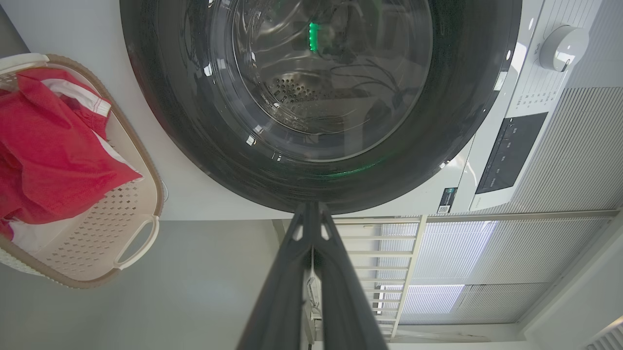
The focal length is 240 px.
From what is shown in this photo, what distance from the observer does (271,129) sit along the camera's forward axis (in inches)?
18.18

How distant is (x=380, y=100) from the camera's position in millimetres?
419

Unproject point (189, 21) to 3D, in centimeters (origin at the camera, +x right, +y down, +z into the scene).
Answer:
(-18.1, -24.5, 33.9)

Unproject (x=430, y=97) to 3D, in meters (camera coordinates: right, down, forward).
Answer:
(0.188, -0.140, 0.369)

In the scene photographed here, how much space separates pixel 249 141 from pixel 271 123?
0.055m

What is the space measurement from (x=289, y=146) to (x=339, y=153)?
3.96 inches

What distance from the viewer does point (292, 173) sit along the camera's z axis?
47.6 centimetres

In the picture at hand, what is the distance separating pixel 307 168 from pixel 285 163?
45 millimetres

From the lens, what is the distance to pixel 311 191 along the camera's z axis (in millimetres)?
471

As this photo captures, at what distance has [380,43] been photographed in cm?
36.6

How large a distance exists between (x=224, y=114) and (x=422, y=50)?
1.110 ft

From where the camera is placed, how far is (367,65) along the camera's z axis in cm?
39.4

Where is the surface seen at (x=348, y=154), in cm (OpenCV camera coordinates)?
(7.3, -6.2, 46.9)

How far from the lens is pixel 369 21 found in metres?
0.351

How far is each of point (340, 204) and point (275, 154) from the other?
16.2 centimetres

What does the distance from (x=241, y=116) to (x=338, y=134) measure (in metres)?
0.186

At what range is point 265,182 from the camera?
0.464 meters

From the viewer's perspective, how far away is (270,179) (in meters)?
0.468
